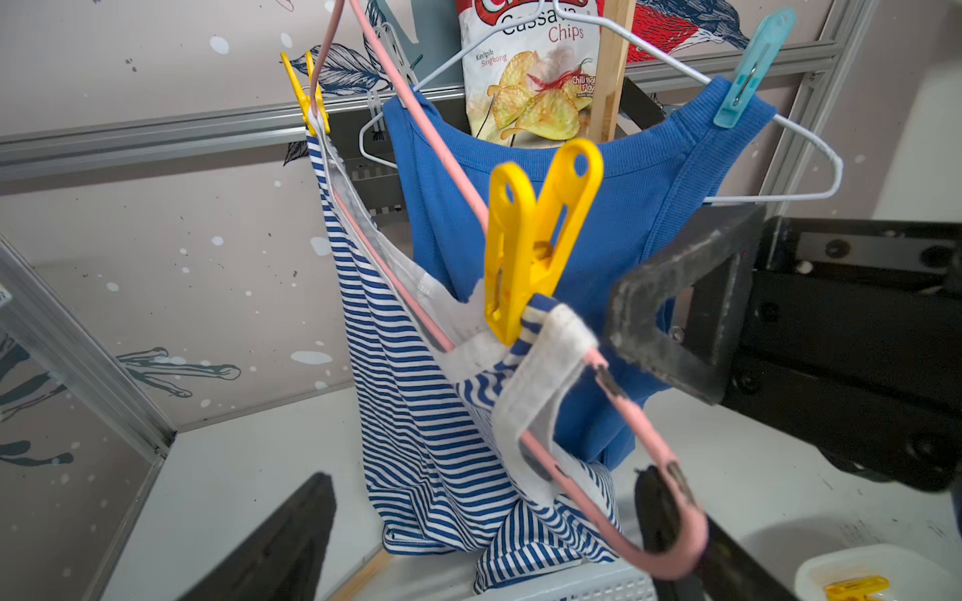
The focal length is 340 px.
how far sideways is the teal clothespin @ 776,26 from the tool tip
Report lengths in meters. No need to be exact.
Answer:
0.16 meters right
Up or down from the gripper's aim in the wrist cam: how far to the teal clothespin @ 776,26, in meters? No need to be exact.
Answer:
0.13 meters up
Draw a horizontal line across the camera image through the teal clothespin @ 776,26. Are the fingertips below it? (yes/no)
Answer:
yes
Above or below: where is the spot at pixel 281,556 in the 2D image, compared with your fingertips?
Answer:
below
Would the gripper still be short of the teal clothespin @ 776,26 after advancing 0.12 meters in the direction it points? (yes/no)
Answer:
yes
